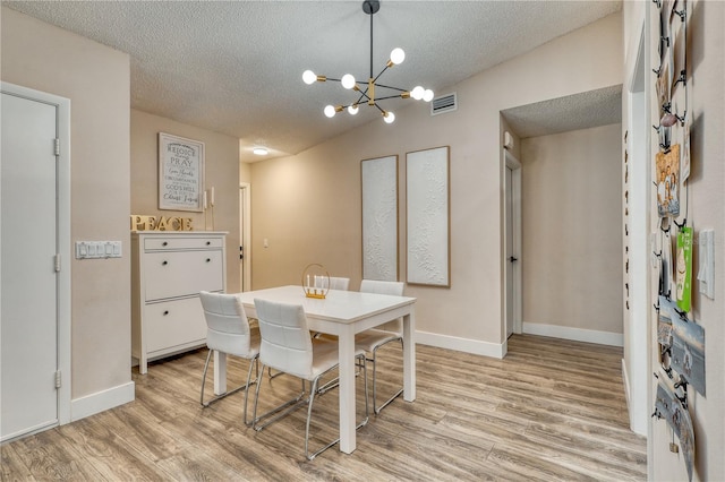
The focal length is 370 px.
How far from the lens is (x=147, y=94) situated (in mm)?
3320

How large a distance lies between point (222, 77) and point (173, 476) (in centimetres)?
294

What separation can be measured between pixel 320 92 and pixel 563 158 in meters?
2.82

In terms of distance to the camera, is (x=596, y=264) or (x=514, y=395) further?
(x=596, y=264)

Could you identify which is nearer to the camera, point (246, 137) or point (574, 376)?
point (574, 376)

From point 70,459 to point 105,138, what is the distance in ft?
6.40

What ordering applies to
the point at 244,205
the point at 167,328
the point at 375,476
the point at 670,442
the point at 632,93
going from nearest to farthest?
the point at 670,442, the point at 375,476, the point at 632,93, the point at 167,328, the point at 244,205

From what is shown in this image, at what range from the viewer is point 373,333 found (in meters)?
2.78

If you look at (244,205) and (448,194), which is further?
(244,205)

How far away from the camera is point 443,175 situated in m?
3.88

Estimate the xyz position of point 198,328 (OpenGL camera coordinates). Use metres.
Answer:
(-1.60, -0.86, -3.61)

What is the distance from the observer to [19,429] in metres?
2.15

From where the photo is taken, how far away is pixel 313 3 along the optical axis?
8.14 feet

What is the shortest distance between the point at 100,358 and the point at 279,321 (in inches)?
56.3

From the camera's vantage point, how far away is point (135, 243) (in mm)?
3191

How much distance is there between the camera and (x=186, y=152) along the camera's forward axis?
4004 mm

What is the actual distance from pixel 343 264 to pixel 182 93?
252cm

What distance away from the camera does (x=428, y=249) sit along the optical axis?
13.0 feet

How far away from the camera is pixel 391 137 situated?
4.25 meters

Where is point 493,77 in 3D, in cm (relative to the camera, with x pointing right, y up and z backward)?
(127, 158, -357)

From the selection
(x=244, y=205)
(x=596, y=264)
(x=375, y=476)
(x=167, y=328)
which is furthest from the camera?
(x=244, y=205)

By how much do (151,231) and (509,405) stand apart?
3.18 m

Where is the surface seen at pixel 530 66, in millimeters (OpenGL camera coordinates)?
(1534, 1596, -3361)
